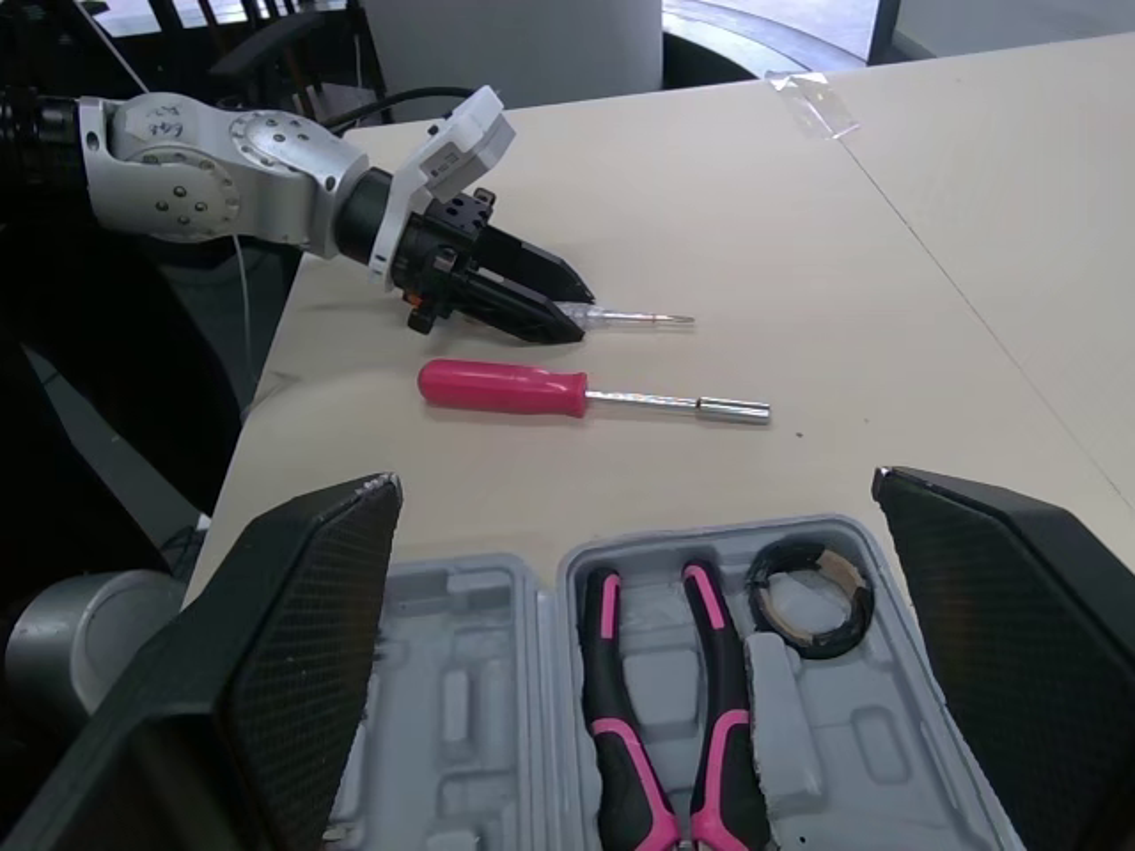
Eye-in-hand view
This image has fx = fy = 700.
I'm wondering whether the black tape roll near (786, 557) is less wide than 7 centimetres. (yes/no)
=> Yes
